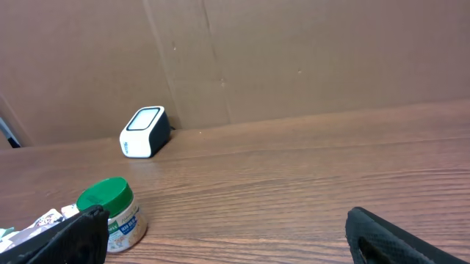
Taking the point where the gripper's fingers meet when closed as the origin, give the x, y, z location of the label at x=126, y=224 in m along the camera axes, x right, y down, z forward.
-0.142, 0.091, 0.223
Tell me where the jar is, measured from the fingertips: x, y, z in m, camera axes x right, y down, z forward.
-0.162, 0.049, 0.219
